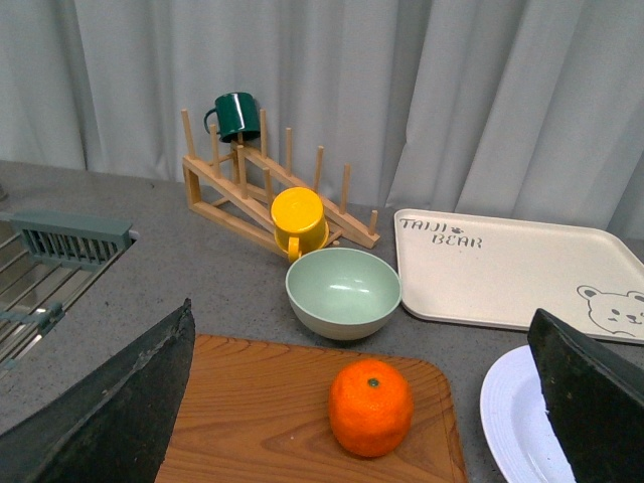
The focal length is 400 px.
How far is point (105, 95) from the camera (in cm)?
72.1
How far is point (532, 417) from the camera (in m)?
0.386
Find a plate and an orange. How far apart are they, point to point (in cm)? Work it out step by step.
Plate: pixel (526, 450), depth ≈ 35.5 cm
Orange: pixel (369, 394), depth ≈ 32.3 cm
Offset in the image plane ≈ 15.7 cm
Depth offset = 35.5 - 32.3 = 3.2 cm
Straight-line distance = sqrt(offset in the image plane^2 + depth offset^2) = sqrt(15.7^2 + 3.2^2) = 16.0 cm
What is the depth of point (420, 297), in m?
0.543
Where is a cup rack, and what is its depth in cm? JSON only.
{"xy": [211, 171], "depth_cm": 63.9}
